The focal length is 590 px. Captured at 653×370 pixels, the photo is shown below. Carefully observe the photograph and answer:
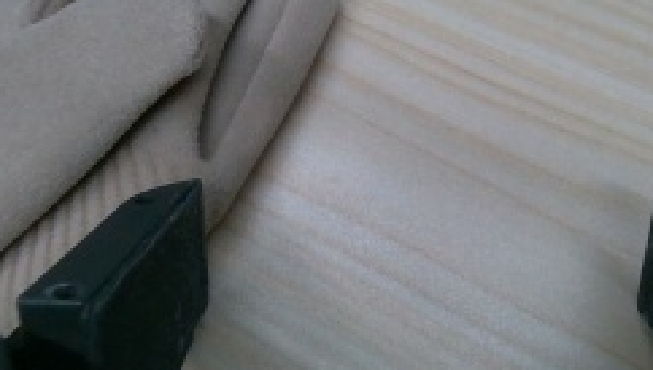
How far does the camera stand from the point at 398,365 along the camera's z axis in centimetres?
10.1

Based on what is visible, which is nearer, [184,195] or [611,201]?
[184,195]

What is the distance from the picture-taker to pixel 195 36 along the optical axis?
3.91 inches

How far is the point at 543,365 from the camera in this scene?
0.099m

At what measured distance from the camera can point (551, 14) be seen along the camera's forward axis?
13.6cm

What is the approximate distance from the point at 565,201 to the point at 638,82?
3.6cm

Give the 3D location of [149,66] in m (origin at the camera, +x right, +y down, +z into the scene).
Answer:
(-0.029, -0.020, 0.099)

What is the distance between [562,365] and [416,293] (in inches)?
1.10

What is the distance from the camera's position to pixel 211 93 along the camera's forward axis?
4.31 inches

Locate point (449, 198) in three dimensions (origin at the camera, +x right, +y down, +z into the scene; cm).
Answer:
(2.5, 0.3, 11.5)

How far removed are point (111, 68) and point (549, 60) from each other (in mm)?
92

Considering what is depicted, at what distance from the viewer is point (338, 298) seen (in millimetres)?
107

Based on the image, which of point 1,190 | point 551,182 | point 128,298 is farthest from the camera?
point 551,182

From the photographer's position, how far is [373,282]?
10.8 cm

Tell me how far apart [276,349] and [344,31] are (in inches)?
2.91

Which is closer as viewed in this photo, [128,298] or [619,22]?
[128,298]

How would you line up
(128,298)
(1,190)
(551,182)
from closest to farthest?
(128,298)
(1,190)
(551,182)

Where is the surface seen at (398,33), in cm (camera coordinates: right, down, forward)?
(1.7, -3.5, 13.5)

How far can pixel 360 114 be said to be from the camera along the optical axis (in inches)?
4.94

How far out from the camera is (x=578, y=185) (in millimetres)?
115

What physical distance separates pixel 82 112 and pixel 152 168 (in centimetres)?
1.4

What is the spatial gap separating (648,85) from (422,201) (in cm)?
5.9

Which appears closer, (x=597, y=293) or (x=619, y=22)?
(x=597, y=293)
